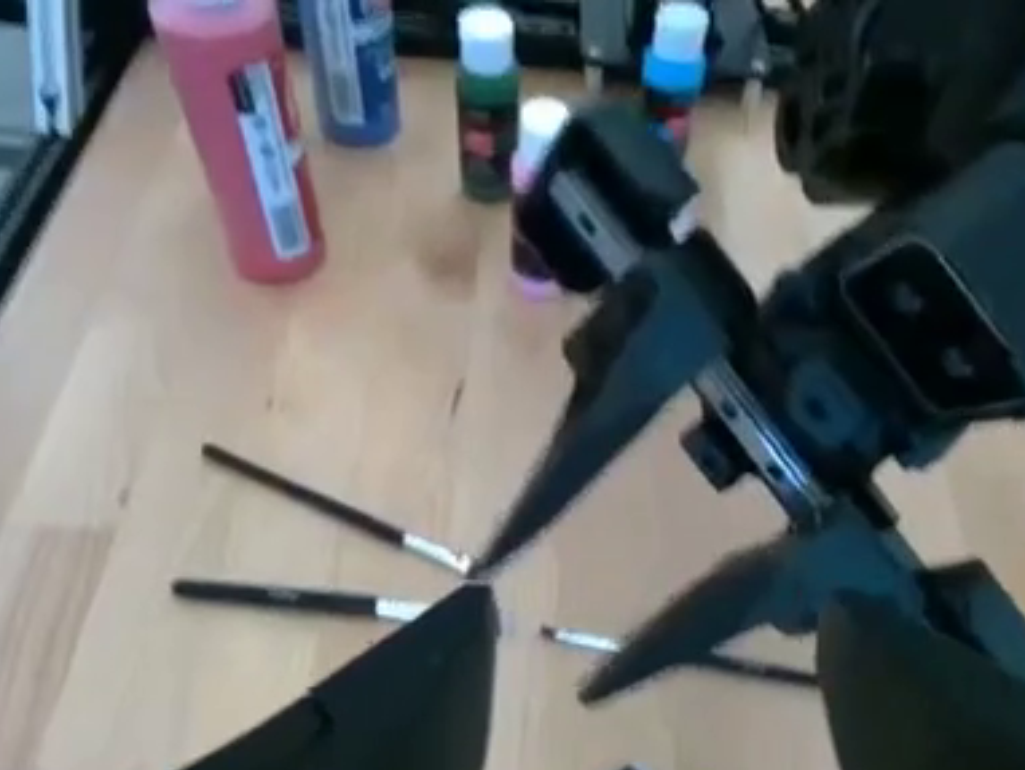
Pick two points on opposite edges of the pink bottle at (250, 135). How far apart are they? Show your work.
True size ≈ 4.4 cm
Edge pixels: (198, 146), (295, 126)
Size in the image = sqrt((295 - 198)^2 + (146 - 126)^2) = 99 px
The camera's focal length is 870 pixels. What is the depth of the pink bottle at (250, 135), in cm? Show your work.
Distance from the camera = focal length * true size / size in the image = 870 * 4.4 / 99 = 38.7 cm
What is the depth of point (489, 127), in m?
0.46
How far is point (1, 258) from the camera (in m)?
0.45
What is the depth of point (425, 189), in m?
0.51
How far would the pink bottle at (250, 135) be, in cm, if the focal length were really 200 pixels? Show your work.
Distance from the camera = focal length * true size / size in the image = 200 * 4.4 / 99 = 8.9 cm
